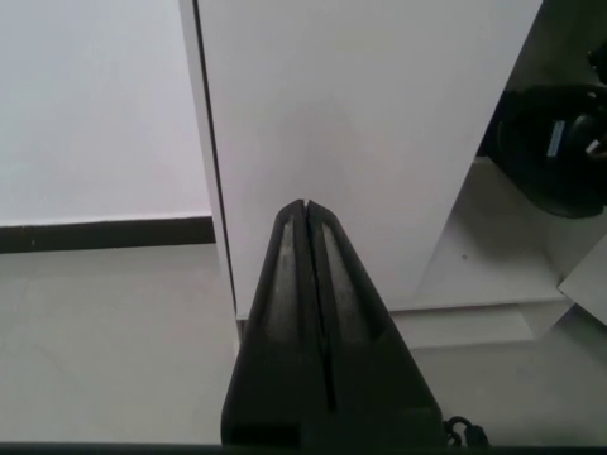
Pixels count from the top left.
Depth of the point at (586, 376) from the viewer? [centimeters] ~74.7 cm
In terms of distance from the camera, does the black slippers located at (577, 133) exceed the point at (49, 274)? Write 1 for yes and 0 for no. 0
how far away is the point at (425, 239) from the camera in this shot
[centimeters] ~51.8 cm
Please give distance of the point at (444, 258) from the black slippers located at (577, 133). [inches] ~11.6 in
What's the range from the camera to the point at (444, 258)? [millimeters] ~689 mm
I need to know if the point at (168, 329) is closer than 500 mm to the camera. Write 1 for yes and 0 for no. 0
